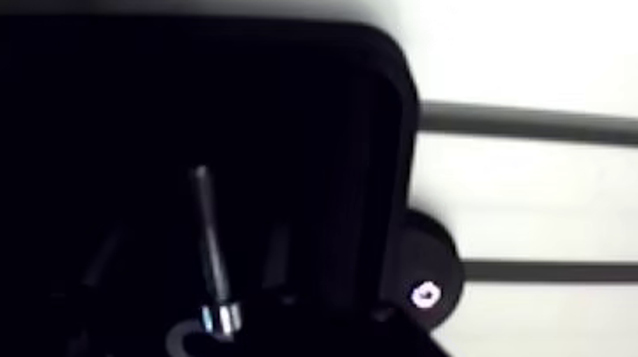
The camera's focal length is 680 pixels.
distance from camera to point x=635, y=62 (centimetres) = 16.6
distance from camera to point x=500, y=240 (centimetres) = 19.4
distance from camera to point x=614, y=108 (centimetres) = 17.3
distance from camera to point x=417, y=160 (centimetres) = 18.2
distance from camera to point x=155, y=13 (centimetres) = 16.1
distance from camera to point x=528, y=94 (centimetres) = 17.1
